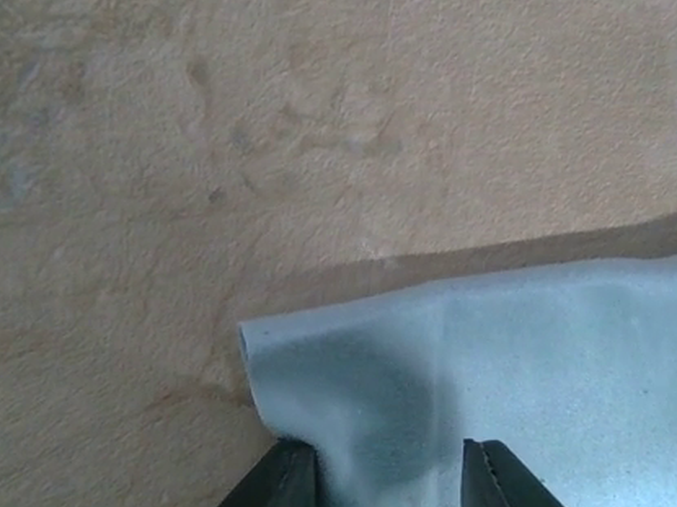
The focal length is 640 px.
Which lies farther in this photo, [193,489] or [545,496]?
[193,489]

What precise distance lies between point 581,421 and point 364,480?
0.129ft

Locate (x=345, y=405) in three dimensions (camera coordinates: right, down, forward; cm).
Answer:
(0.1, 2.2, 9.4)

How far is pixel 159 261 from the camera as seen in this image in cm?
8.7

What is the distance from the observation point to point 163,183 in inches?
3.37

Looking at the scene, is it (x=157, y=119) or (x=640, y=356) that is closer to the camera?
(x=157, y=119)

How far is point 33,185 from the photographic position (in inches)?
3.21

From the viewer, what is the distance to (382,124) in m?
0.092

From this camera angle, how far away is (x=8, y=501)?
88 mm

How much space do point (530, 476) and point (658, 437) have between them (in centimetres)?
5.0

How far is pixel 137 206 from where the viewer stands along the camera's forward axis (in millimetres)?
85

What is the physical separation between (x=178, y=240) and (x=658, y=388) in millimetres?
85

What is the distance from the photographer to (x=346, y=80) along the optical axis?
0.089 m

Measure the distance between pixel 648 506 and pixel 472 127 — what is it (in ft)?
0.259

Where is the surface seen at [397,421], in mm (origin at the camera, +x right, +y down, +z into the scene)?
(9, 26, 97)

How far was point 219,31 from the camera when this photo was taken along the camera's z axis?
84 mm

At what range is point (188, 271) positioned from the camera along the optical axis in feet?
0.290

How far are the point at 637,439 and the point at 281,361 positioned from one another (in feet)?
0.220

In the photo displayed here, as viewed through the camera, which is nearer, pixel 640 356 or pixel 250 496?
pixel 250 496

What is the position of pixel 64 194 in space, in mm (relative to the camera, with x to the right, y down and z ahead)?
(-35, -7, 83)
